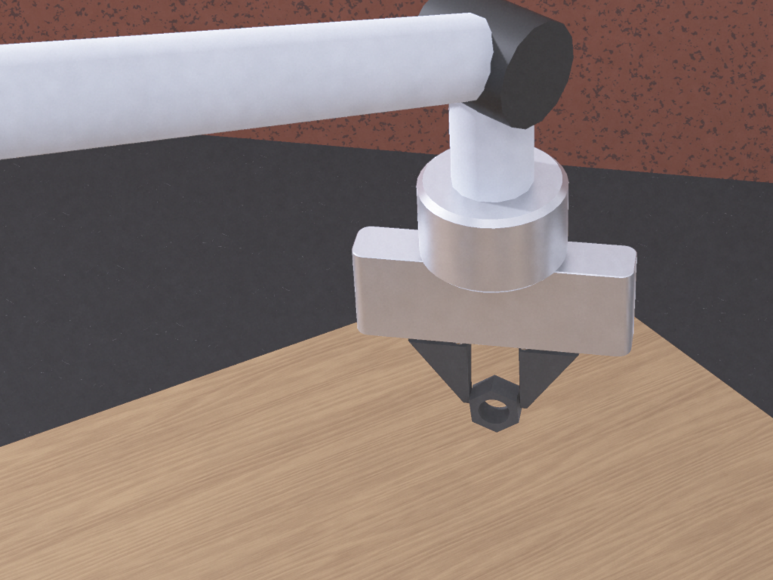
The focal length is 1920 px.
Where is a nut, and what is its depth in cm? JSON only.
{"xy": [493, 414], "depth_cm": 103.6}
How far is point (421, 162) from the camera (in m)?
3.120
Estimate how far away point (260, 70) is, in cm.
75.4
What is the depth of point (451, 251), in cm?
93.0
